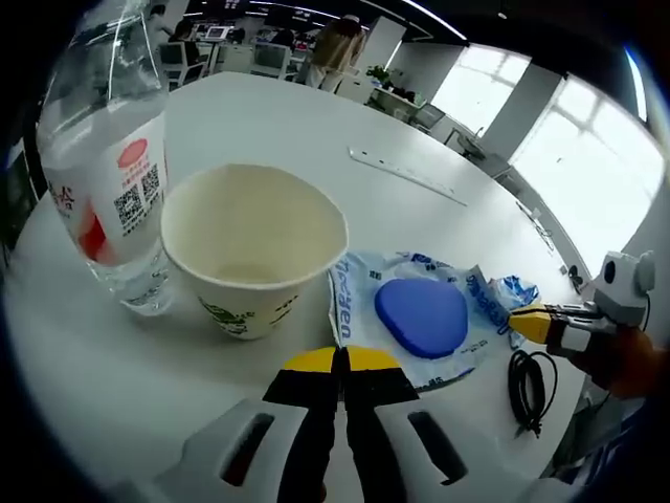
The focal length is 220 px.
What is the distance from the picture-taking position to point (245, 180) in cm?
9.3

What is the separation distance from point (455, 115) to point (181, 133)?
13.315 ft

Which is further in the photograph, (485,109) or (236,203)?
(485,109)

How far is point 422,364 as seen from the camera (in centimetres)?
14.0

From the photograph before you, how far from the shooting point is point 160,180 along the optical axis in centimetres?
6.3

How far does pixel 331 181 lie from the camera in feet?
0.85

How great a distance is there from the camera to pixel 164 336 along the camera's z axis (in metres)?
0.09

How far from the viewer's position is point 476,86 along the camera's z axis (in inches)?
94.33

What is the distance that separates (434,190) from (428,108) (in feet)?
9.66

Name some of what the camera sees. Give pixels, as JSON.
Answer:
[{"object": "water bottle", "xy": [107, 169]}]

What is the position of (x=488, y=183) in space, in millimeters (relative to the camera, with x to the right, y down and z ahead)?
(672, -302, 820)

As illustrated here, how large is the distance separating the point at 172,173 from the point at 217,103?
26.7 centimetres

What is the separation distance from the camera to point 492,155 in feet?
4.38

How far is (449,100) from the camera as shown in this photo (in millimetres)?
2997

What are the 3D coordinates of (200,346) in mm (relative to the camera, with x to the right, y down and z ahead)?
(-82, 56, 100)

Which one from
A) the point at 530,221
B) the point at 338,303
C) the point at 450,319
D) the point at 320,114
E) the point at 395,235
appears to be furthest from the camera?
the point at 530,221

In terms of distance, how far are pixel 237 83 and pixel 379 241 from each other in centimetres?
63.8

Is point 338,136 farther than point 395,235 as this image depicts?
Yes
